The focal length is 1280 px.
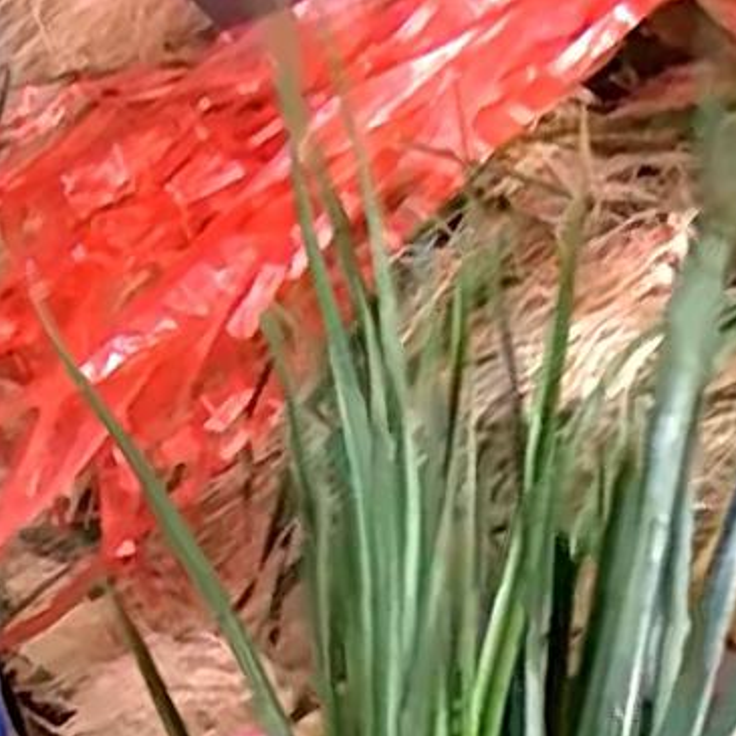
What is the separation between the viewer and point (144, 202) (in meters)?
0.64

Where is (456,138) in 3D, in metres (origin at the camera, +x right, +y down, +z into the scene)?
(0.038, -0.098, 0.550)

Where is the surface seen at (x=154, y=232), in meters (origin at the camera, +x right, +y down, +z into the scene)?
(-0.107, -0.068, 0.634)

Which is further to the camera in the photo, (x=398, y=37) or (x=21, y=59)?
(x=21, y=59)

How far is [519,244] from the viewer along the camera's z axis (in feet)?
1.75

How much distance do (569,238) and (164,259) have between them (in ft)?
0.71

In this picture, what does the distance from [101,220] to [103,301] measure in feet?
0.14

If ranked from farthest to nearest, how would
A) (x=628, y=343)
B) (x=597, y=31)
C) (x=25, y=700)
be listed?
(x=25, y=700)
(x=597, y=31)
(x=628, y=343)

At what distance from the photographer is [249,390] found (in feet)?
1.93

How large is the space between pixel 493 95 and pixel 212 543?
10.44 inches

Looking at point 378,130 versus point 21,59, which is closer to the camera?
point 378,130

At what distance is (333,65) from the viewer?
0.59 metres

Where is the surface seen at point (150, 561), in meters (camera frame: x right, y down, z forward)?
(-0.121, 0.107, 0.711)

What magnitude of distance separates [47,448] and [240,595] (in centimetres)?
12.3

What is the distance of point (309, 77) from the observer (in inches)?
23.37

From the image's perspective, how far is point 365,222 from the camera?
549 millimetres

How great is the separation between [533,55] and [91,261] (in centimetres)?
24.7

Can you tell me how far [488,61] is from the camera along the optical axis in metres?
0.56

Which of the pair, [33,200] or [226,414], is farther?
[33,200]

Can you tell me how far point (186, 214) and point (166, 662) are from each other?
21.9cm

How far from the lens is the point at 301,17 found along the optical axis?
60.6cm

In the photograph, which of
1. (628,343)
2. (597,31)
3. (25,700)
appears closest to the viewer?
(628,343)

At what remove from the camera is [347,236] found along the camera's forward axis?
1.810 feet
